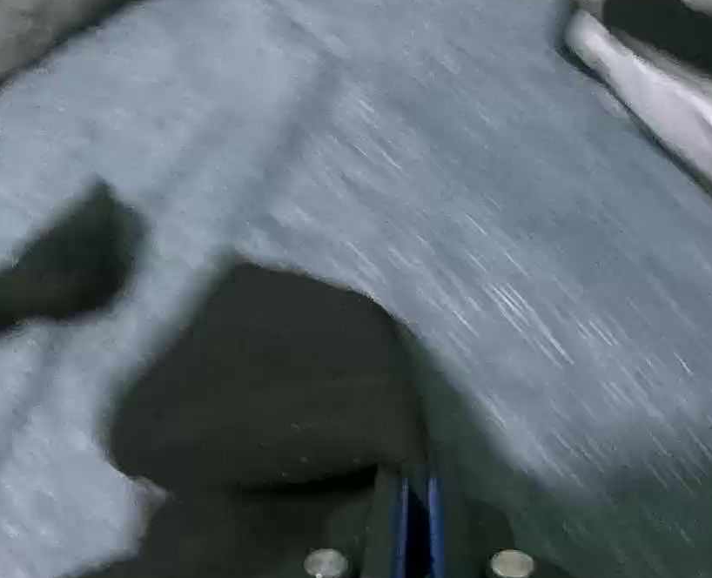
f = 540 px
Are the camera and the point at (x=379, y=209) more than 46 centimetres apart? Nope
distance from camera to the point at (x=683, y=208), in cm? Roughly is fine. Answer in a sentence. I'd estimate 23 centimetres.
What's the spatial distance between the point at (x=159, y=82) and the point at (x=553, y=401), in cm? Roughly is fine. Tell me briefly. About 46 centimetres, straight-line.
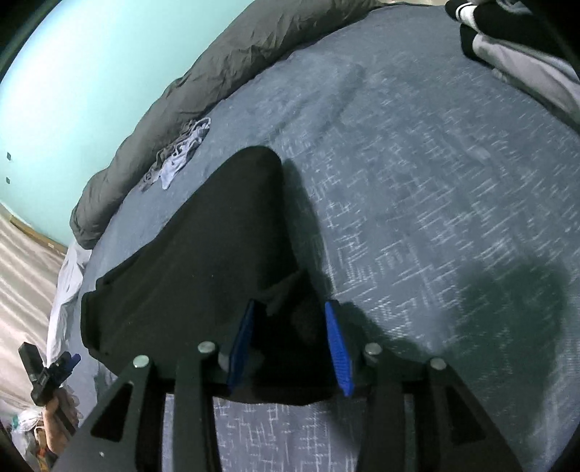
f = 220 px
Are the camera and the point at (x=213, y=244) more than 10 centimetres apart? Yep
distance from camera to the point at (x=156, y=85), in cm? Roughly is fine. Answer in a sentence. I'd estimate 66 centimetres.
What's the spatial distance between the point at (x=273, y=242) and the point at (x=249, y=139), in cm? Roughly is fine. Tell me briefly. About 24 centimetres, straight-line.
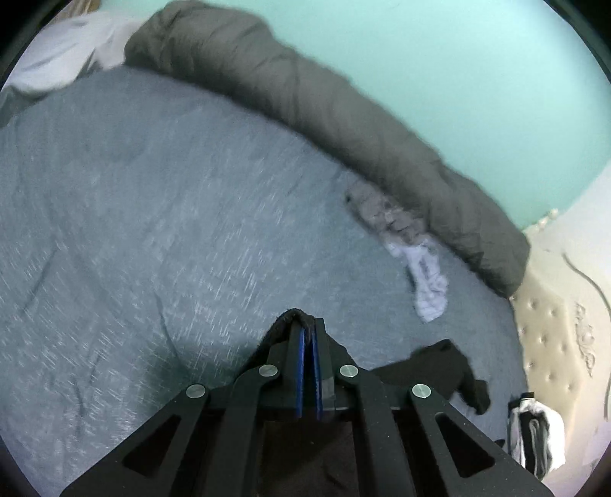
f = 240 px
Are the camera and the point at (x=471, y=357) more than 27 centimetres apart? Yep
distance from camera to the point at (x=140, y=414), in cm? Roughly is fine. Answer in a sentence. I'd estimate 14 centimetres.
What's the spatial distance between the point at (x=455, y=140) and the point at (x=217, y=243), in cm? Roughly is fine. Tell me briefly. About 96 centimetres, straight-line.
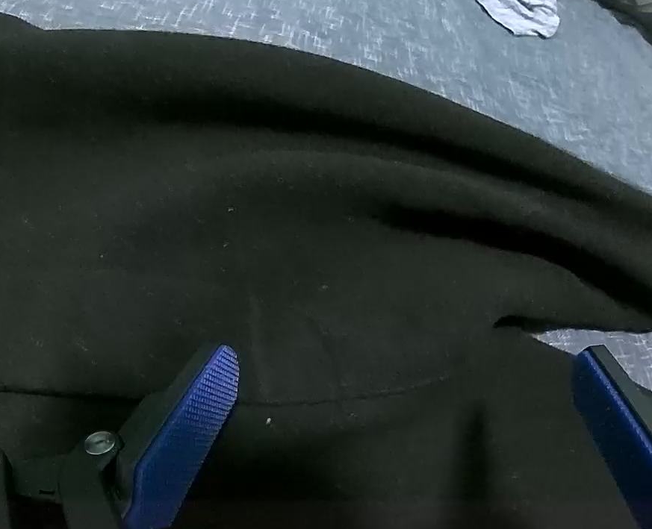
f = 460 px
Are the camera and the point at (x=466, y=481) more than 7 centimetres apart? Yep
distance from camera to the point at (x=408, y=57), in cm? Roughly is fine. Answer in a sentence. I'd estimate 29 centimetres.
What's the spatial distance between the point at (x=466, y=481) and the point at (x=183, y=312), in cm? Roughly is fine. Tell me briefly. About 11 centimetres, straight-line.
